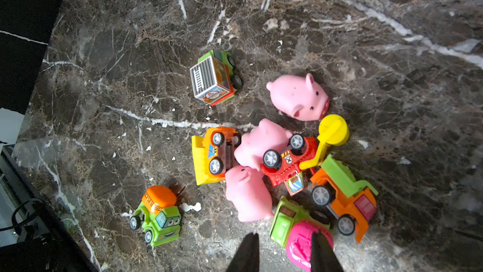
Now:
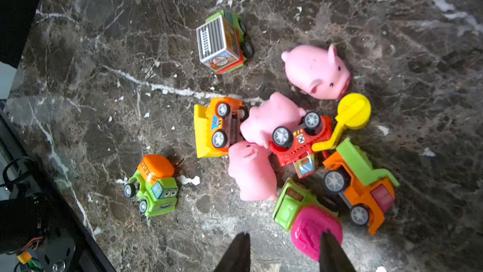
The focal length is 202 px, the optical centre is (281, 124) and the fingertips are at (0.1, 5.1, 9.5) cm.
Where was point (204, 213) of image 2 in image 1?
[207, 238]
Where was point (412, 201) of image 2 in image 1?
[395, 207]
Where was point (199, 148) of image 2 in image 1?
[198, 176]
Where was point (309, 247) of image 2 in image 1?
[303, 260]
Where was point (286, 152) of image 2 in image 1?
[277, 172]
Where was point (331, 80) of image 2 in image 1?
[311, 104]
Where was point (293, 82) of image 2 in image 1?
[279, 108]
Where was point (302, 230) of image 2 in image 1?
[295, 244]
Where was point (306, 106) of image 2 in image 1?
[293, 127]
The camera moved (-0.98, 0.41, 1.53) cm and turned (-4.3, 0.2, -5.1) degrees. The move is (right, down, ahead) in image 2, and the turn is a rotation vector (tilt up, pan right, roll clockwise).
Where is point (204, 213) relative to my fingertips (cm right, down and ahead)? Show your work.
Same point in image 1: (207, 238)
Lens distortion: small
Corrected for the turn = (207, 238) rotated by (4.3, -0.2, 5.1) degrees = (200, 212)
Parallax in x = 200 - 204 = -4 px, too small to triangulate
Estimated depth ≈ 19.1 cm
Right of the camera ≈ -7.3 cm
Down from the camera ≈ 7.8 cm
From the fingertips = (right, down, depth) - fingertips = (-7.3, 7.8, 19.1) - (0.1, 5.1, 9.5) = (-7.4, 2.7, 9.6) cm
Between the fingers? no
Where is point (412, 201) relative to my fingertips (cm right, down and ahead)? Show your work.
Same point in image 1: (395, 207)
Lens distortion: small
Corrected for the turn = (395, 207) rotated by (4.3, -0.2, 5.1) degrees = (384, 199)
Parallax in x = 384 - 412 = -28 px
Pixels from centre = 384 - 281 = 103 px
Depth = (focal length * move right - pixels from centre * move ahead) / parallax = (202 * (-0.98) - 103 * 1.53) / (-28) = (-197.96 - 157.59) / (-28) = -355.55 / (-28) = 12.7 cm
Right of the camera ≈ 8.3 cm
Down from the camera ≈ 4.5 cm
From the fingertips = (right, down, depth) - fingertips = (8.3, 4.5, 12.7) - (0.1, 5.1, 9.5) = (8.2, -0.6, 3.2) cm
Between the fingers? no
